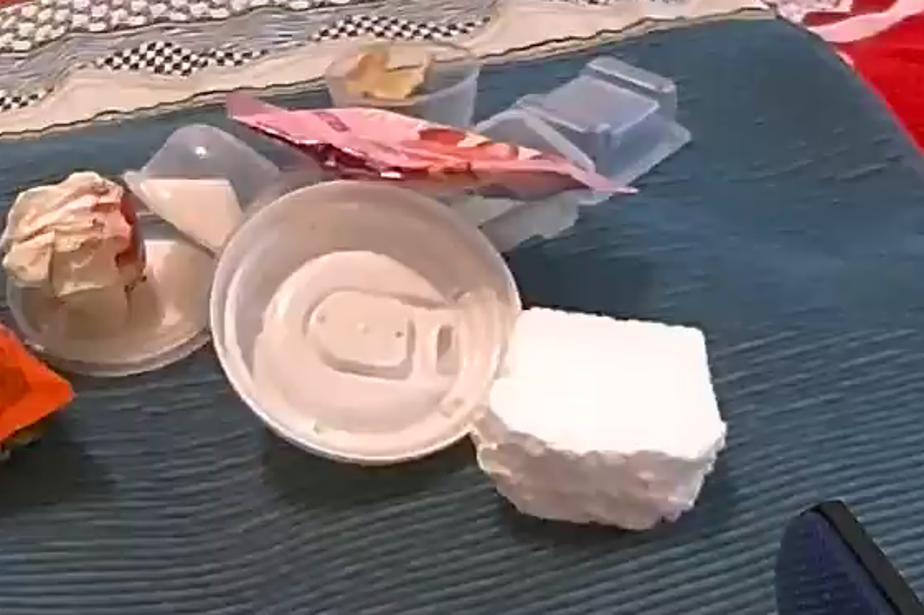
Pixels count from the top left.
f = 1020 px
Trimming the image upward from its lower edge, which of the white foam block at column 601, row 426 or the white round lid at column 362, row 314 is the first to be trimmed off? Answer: The white foam block
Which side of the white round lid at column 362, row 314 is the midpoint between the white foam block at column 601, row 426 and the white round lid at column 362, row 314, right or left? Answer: Right
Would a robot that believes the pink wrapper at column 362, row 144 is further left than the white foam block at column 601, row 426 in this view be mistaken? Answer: No
